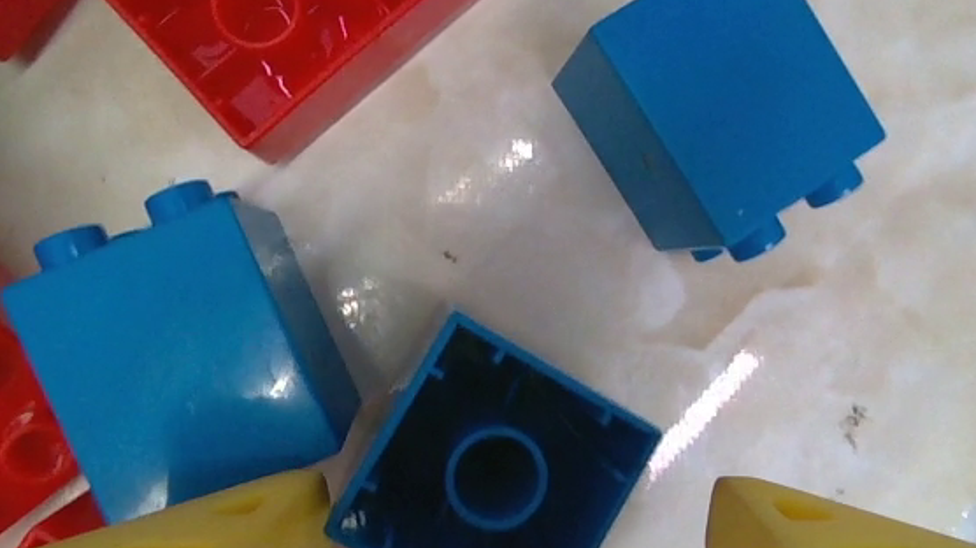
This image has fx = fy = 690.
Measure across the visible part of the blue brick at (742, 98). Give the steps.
Real size ≈ 4.1 cm
Edges: (614, 178), (830, 44)
Size in pixels = √((830 − 614)² + (178 − 44)²) = 254 px
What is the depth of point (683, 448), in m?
0.13
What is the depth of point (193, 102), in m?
0.12
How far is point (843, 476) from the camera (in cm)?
13.7
